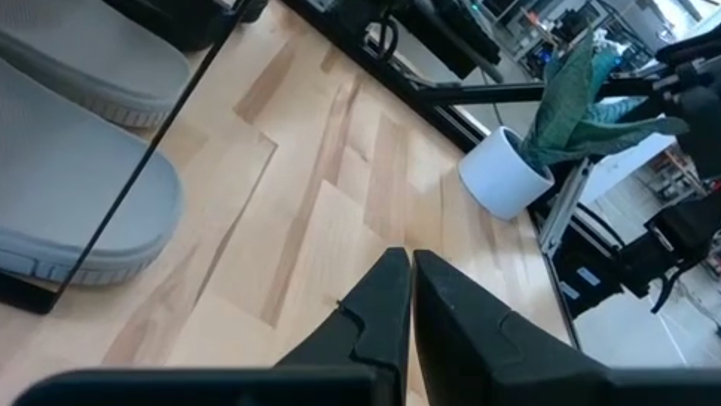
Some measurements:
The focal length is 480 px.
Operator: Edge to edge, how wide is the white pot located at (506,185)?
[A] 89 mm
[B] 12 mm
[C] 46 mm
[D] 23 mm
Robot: A
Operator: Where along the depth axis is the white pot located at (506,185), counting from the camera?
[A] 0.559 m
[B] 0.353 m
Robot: A
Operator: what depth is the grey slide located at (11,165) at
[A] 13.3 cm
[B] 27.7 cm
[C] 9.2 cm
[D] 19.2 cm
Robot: D
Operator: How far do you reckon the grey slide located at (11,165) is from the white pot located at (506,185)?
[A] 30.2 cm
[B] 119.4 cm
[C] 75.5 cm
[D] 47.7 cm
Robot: D
